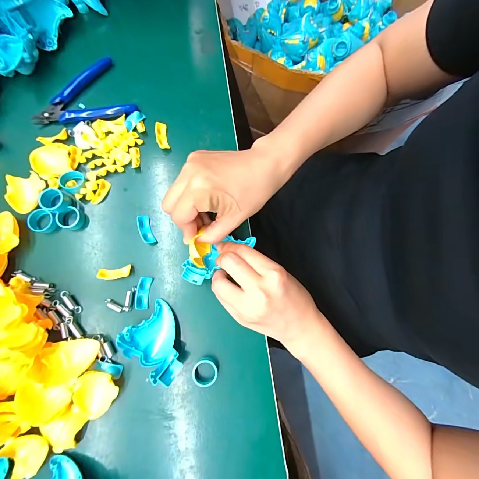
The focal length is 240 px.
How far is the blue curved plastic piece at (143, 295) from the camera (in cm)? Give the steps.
Endpoints: (145, 276), (140, 310)
True size ≈ 3.7 cm
Size in the image = sqrt((145 - 140)^2 + (310 - 276)^2) = 34 px
Depth = focal length * true size / size in the image = 240 * 3.7 / 34 = 26.1 cm
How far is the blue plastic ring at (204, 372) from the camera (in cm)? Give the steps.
Endpoints: (204, 357), (204, 388)
True size ≈ 3.2 cm
Size in the image = 388 - 357 = 31 px
Depth = focal length * true size / size in the image = 240 * 3.2 / 31 = 24.8 cm
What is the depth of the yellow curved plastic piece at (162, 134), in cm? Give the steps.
Endpoints: (159, 121), (163, 149)
True size ≈ 3.4 cm
Size in the image = sqrt((163 - 159)^2 + (149 - 121)^2) = 28 px
Depth = focal length * true size / size in the image = 240 * 3.4 / 28 = 29.1 cm
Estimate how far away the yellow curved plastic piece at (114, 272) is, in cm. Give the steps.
Endpoints: (96, 275), (132, 270)
True size ≈ 4.0 cm
Size in the image = sqrt((132 - 96)^2 + (275 - 270)^2) = 36 px
Depth = focal length * true size / size in the image = 240 * 4.0 / 36 = 26.7 cm
